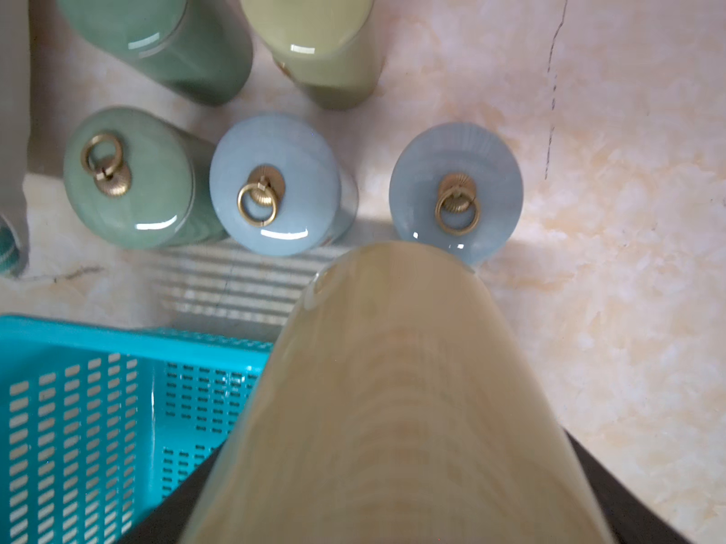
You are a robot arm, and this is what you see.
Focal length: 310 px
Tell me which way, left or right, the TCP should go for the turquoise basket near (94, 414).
left
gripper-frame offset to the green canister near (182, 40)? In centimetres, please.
left by 13.4 cm, up by 12.2 cm, forward by 16.7 cm
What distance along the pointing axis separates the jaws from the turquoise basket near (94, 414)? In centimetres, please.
10.8 cm
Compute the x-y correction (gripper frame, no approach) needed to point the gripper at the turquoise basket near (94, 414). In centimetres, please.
left by 24.4 cm, down by 12.3 cm
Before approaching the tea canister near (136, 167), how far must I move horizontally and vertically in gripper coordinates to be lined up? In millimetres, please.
left by 154 mm, up by 57 mm
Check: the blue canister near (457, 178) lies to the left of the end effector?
no
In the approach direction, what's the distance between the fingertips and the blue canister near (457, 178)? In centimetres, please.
11.3 cm
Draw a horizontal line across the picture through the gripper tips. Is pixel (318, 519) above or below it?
below
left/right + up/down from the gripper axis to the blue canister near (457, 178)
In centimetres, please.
right by 3.6 cm, up by 5.3 cm
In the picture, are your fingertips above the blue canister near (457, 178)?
no
